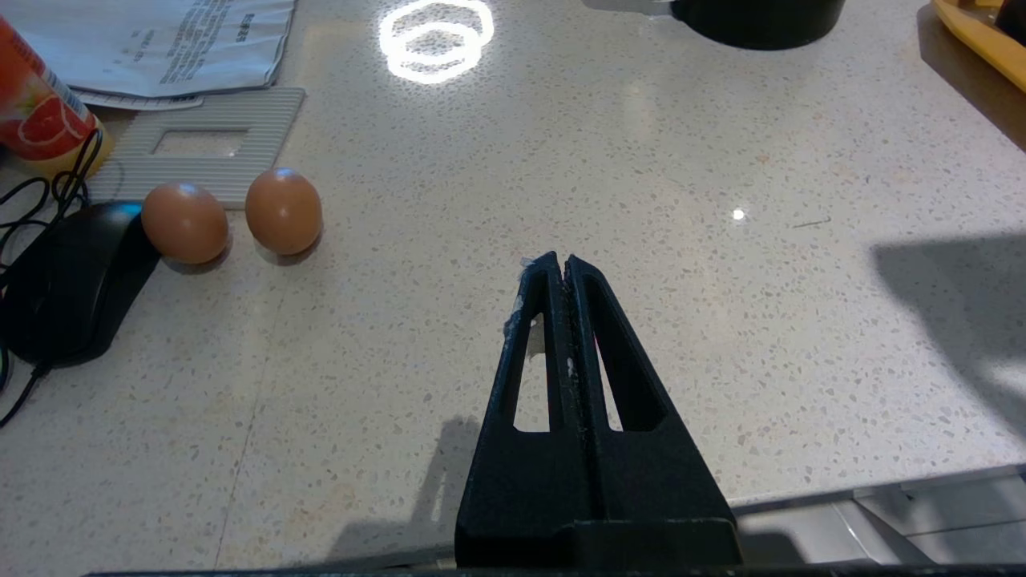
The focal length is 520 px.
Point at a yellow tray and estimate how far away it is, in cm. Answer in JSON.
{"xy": [984, 38], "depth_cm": 37.1}
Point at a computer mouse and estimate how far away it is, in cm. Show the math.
Location: (76, 277)
Edges: (26, 361), (118, 202)
Apparent size = √((118 - 26)² + (361 - 202)²) = 184 px
Real size ≈ 10.7 cm
Distance from the camera = focal length · real size / apparent size = 520 · 10.7 / 184 = 30.2 cm
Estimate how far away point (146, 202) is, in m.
0.321
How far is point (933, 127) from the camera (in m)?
0.353
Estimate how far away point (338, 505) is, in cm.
24.6
